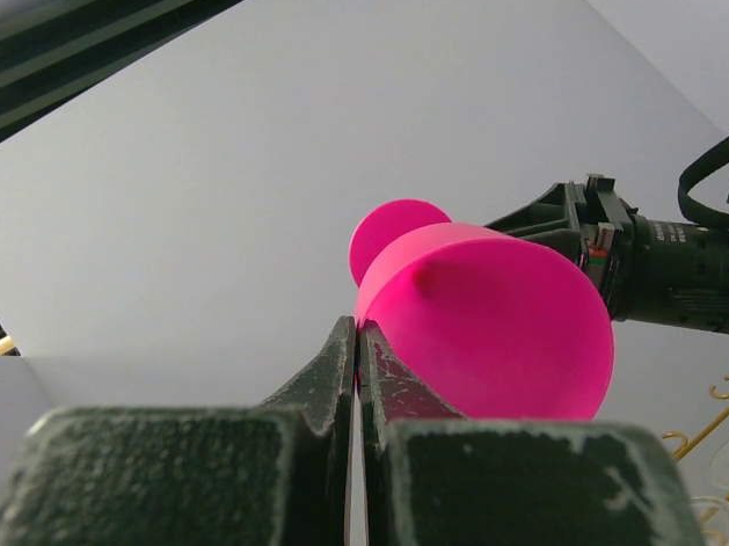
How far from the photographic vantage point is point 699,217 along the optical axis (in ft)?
0.80

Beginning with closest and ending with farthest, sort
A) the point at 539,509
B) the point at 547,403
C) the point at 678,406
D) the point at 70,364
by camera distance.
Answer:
the point at 539,509
the point at 547,403
the point at 70,364
the point at 678,406

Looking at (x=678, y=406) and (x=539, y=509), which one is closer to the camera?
(x=539, y=509)

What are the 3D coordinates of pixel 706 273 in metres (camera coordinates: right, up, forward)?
(0.171, 0.000, 0.224)

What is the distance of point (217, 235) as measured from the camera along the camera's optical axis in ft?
2.38

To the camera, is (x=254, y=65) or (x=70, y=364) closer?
(x=70, y=364)

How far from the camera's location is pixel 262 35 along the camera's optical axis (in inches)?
31.23

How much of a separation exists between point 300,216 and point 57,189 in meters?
0.39

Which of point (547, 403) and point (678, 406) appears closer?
point (547, 403)

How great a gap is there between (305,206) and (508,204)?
1.117 ft

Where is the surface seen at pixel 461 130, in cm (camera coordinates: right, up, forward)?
(16.9, 24.7, 78.5)

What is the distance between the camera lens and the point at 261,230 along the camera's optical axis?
0.73m

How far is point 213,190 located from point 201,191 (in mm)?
20

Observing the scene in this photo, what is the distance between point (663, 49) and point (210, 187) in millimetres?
854

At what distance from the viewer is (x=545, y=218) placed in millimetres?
264

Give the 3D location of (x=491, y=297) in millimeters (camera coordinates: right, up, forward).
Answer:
(47, -9, 166)

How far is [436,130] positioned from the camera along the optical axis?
2.565 feet

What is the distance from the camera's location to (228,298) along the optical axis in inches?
28.01

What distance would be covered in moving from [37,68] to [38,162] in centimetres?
83.1

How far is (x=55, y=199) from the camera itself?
0.72 metres

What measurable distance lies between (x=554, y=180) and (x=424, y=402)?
77.9cm

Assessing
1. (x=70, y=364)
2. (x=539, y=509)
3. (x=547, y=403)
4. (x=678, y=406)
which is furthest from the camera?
(x=678, y=406)

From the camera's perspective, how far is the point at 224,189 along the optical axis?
739mm
